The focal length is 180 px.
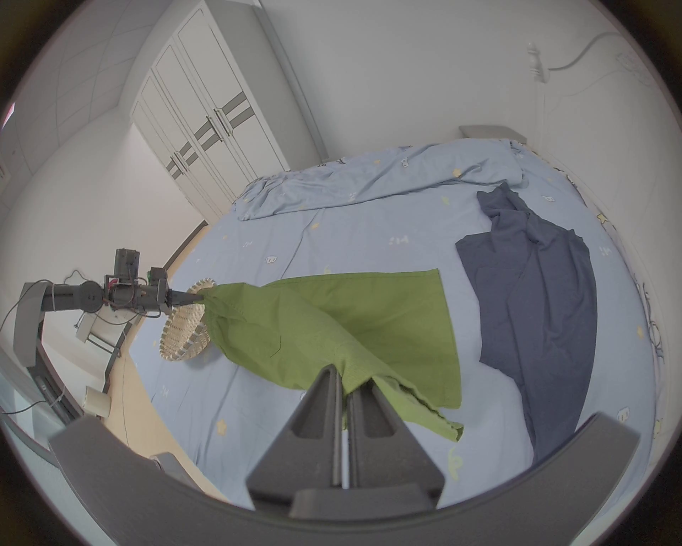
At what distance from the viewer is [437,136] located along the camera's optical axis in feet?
3.660

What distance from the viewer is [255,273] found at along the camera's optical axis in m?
0.574

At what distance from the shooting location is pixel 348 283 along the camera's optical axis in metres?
0.420

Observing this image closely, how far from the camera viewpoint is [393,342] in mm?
300

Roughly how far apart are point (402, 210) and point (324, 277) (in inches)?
12.49

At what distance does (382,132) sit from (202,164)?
5.318 feet

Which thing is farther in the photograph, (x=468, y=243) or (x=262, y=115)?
(x=262, y=115)

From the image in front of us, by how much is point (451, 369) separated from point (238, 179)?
72.14 inches

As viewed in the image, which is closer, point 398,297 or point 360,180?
point 398,297

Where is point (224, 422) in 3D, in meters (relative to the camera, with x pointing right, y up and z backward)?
(-0.250, -0.321, -0.287)

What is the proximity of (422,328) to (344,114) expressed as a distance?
1.642 meters

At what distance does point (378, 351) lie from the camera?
297mm

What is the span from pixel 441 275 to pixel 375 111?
1.465 metres

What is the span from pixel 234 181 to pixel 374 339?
5.740 ft

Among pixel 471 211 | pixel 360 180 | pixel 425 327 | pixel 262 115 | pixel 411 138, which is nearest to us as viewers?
pixel 425 327

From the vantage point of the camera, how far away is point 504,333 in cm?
23.4

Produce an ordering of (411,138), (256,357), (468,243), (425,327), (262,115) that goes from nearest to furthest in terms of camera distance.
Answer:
1. (425,327)
2. (256,357)
3. (468,243)
4. (262,115)
5. (411,138)

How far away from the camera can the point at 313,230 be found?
0.616 metres

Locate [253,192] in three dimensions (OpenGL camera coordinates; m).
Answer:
(-0.541, 0.502, -1.019)

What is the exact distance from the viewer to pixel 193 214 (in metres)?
3.017

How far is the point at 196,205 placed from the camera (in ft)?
5.890

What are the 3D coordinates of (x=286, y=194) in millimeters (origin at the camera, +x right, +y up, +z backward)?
(-261, 375, -824)
